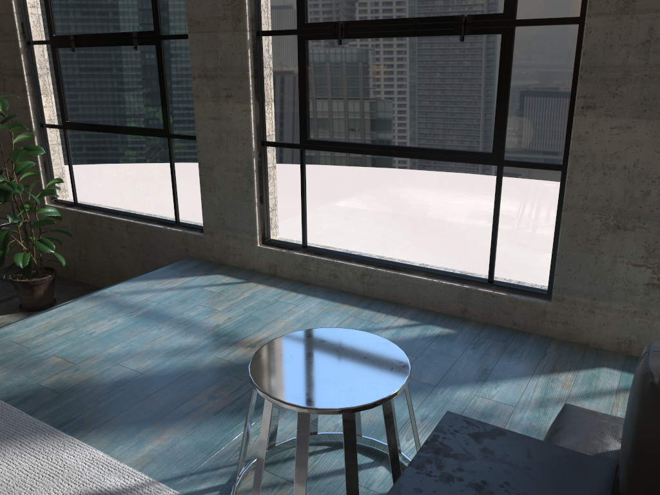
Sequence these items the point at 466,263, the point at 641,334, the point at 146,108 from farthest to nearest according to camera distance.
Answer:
the point at 146,108, the point at 466,263, the point at 641,334

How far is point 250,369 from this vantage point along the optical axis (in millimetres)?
1555

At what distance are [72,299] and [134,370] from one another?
88.1 inches

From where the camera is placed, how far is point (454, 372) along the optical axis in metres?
2.46

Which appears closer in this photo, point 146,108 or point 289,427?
point 289,427

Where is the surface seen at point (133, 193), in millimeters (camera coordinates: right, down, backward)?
(-1457, -403, -4230)

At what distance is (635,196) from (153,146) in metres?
3.01

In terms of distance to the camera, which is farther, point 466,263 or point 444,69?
point 466,263

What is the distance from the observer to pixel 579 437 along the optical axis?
4.67ft

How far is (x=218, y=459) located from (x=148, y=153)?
105 inches

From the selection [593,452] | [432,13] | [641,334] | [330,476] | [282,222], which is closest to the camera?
[593,452]

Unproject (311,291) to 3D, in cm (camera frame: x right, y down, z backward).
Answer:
(-11, 26, -334)

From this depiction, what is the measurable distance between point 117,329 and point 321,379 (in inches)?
68.3

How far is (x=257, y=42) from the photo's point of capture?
10.7ft

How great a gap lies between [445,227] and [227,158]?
56.6 inches

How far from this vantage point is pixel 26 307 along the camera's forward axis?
4.21m

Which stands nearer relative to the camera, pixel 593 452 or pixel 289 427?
pixel 593 452

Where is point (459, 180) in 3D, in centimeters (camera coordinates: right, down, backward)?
(65, -34, -288)

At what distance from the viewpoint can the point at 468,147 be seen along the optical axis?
2809 millimetres

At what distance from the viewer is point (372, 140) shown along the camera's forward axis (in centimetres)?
307

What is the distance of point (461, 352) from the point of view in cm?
263

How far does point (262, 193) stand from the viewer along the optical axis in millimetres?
3542

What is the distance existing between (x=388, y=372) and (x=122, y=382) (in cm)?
137
